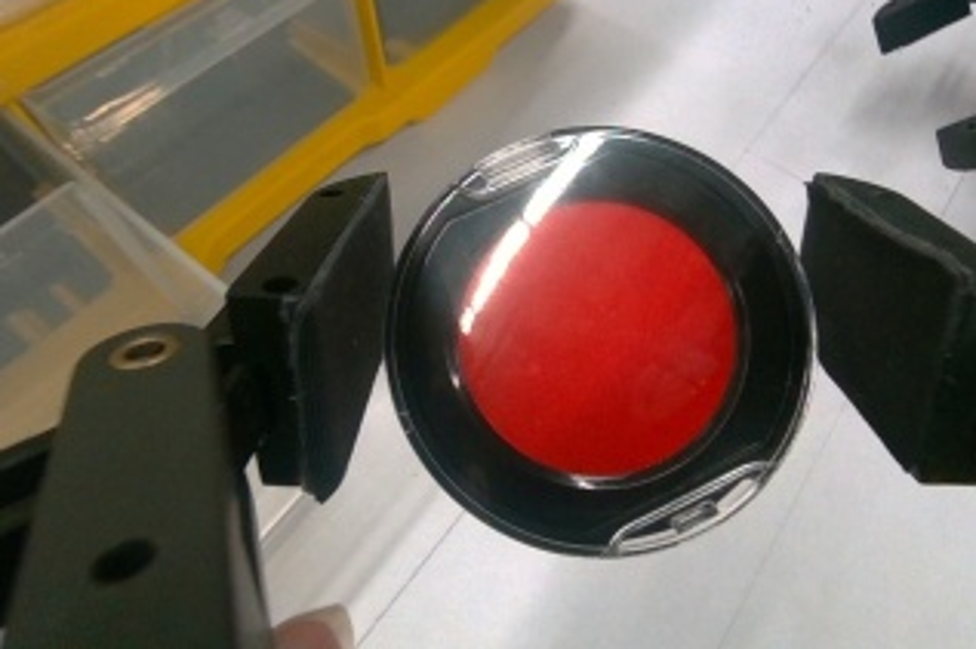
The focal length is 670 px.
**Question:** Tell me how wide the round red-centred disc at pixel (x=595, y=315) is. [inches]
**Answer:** Around 1.4 in.

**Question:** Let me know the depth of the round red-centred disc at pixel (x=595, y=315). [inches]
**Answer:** Around 3.5 in.

